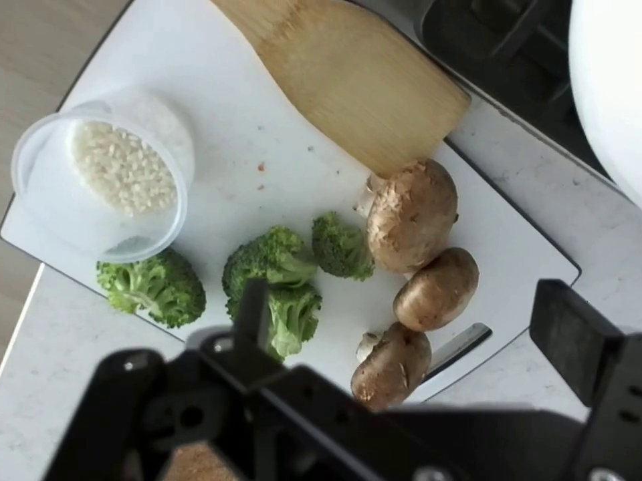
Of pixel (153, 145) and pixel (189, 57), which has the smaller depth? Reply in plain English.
Pixel (153, 145) is closest.

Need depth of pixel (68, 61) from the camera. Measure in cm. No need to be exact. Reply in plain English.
Depth: 114 cm.

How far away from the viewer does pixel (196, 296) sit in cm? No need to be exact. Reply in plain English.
It's roughly 27 cm from the lens.

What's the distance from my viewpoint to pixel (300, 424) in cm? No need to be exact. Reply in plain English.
It's about 8 cm away.

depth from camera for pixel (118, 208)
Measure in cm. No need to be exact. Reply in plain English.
Approximately 24 cm.

